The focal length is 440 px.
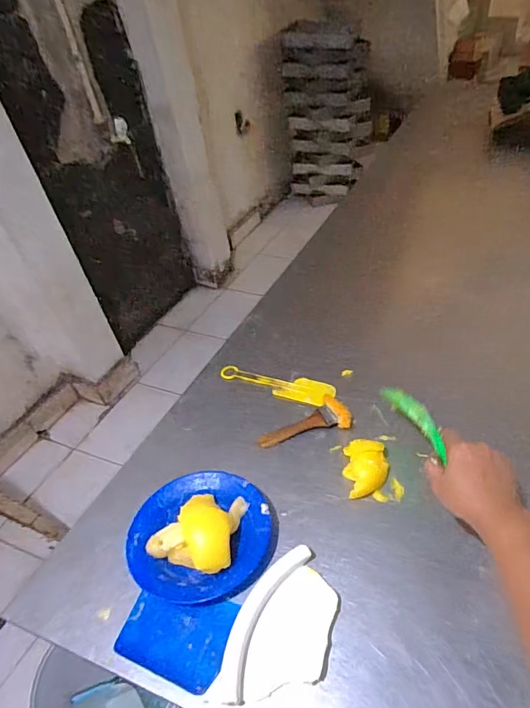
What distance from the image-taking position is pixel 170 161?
228.2cm

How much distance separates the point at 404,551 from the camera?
0.466 metres

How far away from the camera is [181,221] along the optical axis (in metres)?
2.426

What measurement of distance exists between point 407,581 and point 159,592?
0.895ft

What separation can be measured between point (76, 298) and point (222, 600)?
168.4 cm

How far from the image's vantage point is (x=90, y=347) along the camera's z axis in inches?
79.46

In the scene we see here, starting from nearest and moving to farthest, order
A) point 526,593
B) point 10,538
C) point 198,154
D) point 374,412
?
1. point 526,593
2. point 374,412
3. point 10,538
4. point 198,154

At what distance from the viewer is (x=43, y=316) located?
184.0cm

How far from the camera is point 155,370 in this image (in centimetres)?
220.7

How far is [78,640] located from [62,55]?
1.950 metres

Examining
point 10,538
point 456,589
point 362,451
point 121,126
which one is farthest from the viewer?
point 121,126

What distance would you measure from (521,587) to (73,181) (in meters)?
2.012

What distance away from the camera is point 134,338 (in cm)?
221.3

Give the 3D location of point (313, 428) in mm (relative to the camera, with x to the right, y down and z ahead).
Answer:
(74, 112, 624)

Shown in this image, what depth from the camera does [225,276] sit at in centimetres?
277.9

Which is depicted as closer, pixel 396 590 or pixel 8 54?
pixel 396 590

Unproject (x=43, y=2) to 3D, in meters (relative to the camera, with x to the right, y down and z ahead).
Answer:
(-0.696, -1.113, 1.733)

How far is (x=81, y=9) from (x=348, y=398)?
1884 millimetres

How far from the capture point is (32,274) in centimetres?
175.5

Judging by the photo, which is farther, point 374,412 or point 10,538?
point 10,538

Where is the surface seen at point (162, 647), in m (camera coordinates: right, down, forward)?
(-0.104, 0.304, 0.426)

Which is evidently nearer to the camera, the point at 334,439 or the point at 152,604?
the point at 152,604

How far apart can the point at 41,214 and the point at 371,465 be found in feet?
5.179
